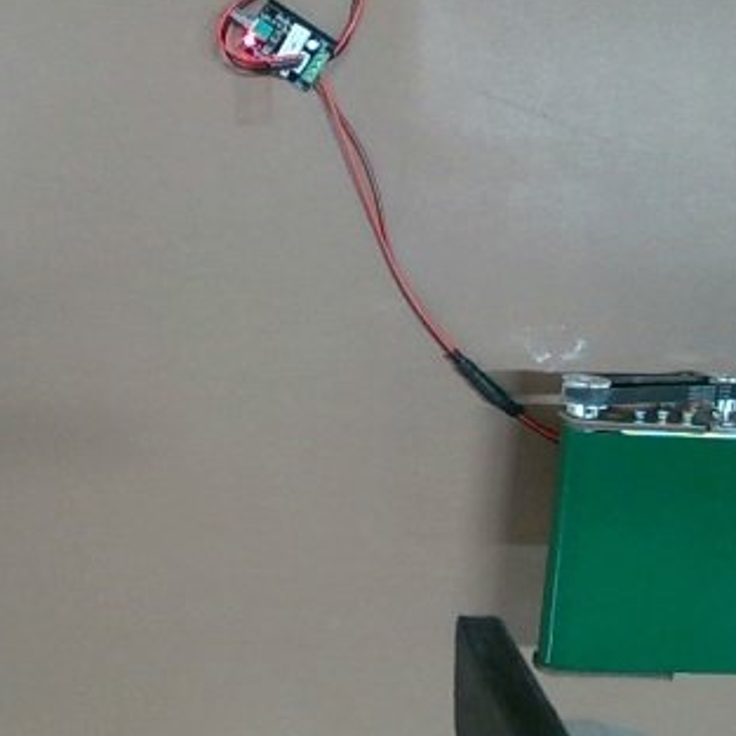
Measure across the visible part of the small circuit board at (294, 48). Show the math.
True size ≈ 5.0 cm
Edges: (251, 20), (322, 67)
Apparent size = sqrt((322 - 251)^2 + (67 - 20)^2) = 85 px
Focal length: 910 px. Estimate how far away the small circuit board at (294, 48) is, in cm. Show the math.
Distance from the camera = focal length * true size / apparent size = 910 * 5.0 / 85 = 53.5 cm
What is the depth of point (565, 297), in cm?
57.9
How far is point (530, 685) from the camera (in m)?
0.13
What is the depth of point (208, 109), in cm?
55.4
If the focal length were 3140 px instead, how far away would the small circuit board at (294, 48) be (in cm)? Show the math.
Distance from the camera = focal length * true size / apparent size = 3140 * 5.0 / 85 = 184.7 cm
